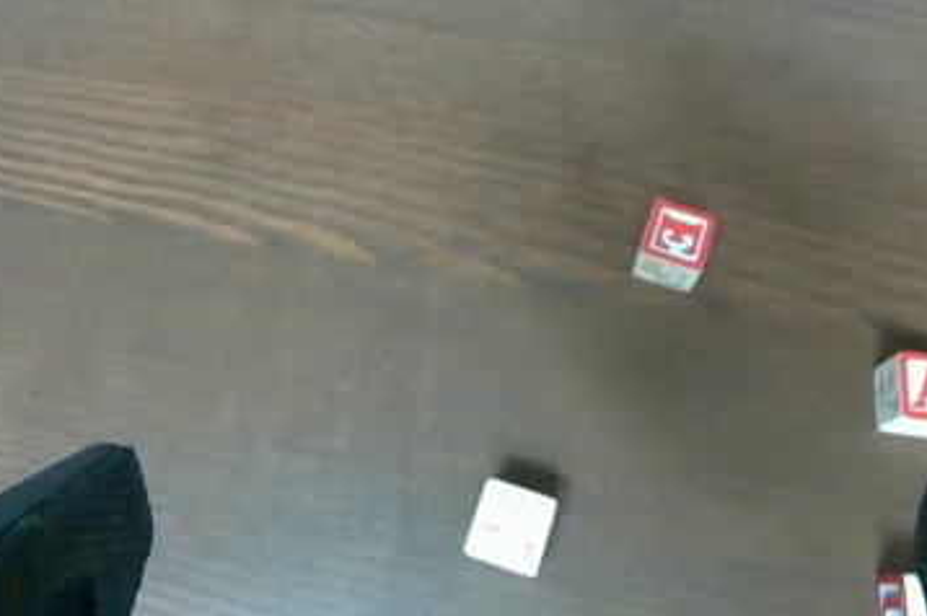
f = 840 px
[INFO] the plain white block at (506, 542) breadth: 30 mm
